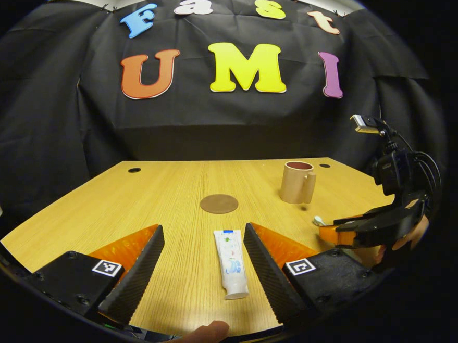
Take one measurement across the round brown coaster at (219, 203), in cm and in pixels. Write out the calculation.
True size ≈ 8.9 cm
Edge pixels: (199, 204), (238, 204)
Size in pixels = 238 - 199 = 39 px
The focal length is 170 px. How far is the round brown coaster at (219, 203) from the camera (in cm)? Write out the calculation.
Distance = focal length × true size / size in pixels = 170 × 8.9 / 39 = 38.8 cm
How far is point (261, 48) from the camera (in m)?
0.594
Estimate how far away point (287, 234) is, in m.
0.242
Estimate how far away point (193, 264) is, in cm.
19.5
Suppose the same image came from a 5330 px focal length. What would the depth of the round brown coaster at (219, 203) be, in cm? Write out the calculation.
Distance = focal length × true size / size in pixels = 5330 × 8.9 / 39 = 1216.3 cm
